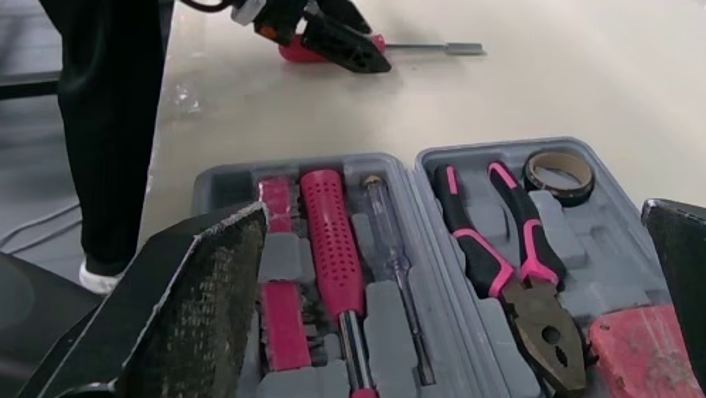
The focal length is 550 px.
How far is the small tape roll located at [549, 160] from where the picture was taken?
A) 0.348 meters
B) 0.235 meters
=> A
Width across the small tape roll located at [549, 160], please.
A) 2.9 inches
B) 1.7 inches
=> B
